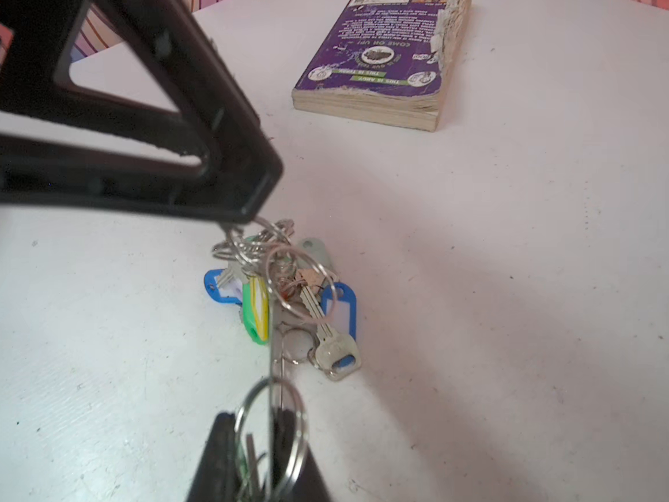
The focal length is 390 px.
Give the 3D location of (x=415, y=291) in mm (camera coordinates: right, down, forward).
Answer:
(47, 23, 265)

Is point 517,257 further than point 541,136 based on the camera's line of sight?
No

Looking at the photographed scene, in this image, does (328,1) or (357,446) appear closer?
(357,446)

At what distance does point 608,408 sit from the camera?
0.233 metres

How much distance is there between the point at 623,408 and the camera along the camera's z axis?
23.4cm

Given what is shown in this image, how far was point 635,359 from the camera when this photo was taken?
248 millimetres

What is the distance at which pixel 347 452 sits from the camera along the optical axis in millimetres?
213

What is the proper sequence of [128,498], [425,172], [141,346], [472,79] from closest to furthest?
[128,498]
[141,346]
[425,172]
[472,79]

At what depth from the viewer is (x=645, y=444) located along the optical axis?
22.6cm

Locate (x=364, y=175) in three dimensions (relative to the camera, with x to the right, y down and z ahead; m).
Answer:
(0.021, -0.058, 0.320)

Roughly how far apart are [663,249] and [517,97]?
6.21 inches

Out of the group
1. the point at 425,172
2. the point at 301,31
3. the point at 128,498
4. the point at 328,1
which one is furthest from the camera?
the point at 328,1

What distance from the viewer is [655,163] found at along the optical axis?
0.329 metres

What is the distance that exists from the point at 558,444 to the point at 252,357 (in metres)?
0.156

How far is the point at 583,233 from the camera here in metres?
0.294

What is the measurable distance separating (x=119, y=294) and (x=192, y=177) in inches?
9.04

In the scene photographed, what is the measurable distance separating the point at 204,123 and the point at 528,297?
0.808 feet

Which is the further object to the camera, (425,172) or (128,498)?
(425,172)

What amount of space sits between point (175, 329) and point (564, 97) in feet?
1.205

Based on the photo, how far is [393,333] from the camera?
249 millimetres

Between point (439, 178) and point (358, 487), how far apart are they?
0.681ft

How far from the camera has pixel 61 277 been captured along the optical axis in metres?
0.260

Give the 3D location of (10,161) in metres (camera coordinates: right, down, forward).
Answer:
(-0.051, -0.013, 0.051)
